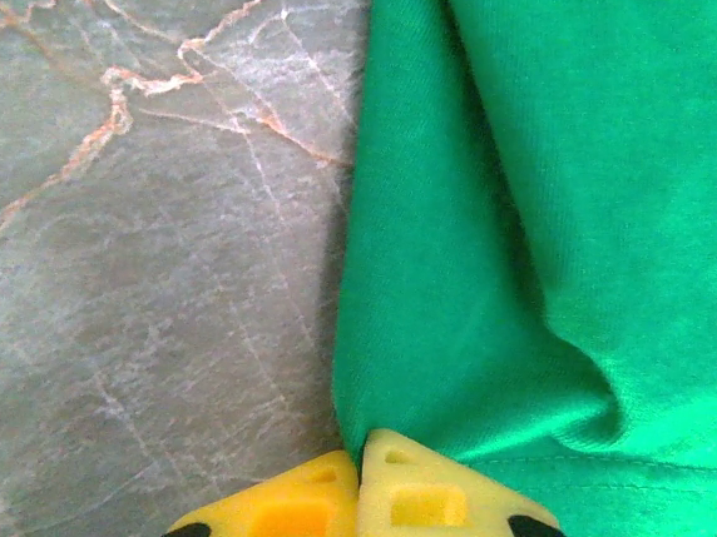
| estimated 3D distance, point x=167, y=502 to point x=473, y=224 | 8 cm |
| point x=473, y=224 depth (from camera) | 10 cm |
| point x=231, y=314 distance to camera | 8 cm |
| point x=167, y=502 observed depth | 8 cm |
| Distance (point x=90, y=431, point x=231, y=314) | 3 cm |
